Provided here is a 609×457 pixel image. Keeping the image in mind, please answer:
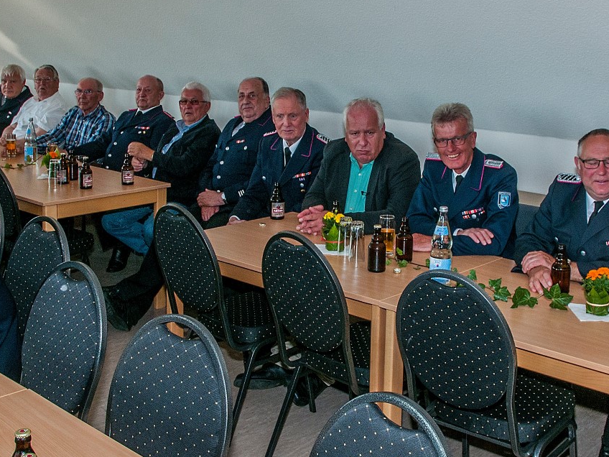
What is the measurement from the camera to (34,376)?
2.52 metres

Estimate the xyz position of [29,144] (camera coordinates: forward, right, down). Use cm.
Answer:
(589, -190, -58)

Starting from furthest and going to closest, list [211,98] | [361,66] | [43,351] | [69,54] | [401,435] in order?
[69,54] → [211,98] → [361,66] → [43,351] → [401,435]

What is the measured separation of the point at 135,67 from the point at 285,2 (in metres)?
2.87

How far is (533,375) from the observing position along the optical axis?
341 centimetres

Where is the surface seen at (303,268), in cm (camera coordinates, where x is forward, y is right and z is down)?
(292, 0, 14)

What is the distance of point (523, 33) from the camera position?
13.7 feet

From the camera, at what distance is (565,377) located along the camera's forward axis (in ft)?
8.10

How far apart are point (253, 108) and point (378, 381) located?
9.85 feet

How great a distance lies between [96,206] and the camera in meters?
4.87

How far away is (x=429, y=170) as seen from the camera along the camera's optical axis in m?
4.17

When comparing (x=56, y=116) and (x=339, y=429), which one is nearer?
(x=339, y=429)

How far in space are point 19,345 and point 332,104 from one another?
137 inches

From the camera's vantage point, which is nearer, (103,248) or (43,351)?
(43,351)

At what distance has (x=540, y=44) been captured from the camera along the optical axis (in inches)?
166

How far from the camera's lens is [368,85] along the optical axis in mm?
5536

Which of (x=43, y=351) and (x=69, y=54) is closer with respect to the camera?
(x=43, y=351)

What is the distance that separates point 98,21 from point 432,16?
148 inches

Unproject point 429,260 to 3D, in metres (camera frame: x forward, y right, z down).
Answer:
(3.44, 0.52, 0.13)

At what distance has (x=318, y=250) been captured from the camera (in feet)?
9.33

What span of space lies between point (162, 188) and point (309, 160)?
92 cm

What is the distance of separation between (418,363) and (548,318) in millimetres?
471

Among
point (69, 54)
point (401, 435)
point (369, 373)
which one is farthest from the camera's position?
point (69, 54)
